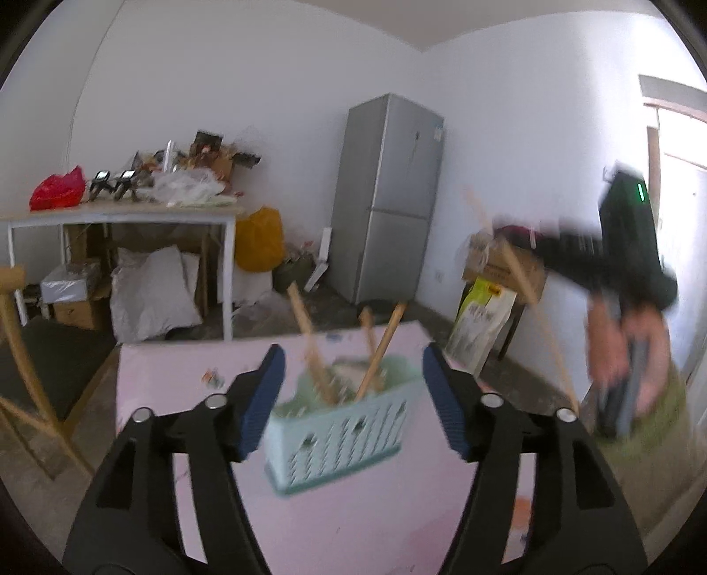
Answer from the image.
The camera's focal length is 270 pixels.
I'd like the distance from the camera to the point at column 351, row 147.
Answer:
It's 200 centimetres away.
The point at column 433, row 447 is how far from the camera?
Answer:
Looks like 34 centimetres.
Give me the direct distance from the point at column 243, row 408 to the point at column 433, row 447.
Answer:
Roughly 37 centimetres in a straight line.
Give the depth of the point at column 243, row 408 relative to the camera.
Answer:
It's about 8 centimetres away.
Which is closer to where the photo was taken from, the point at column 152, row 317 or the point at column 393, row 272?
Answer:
The point at column 152, row 317, it seems.
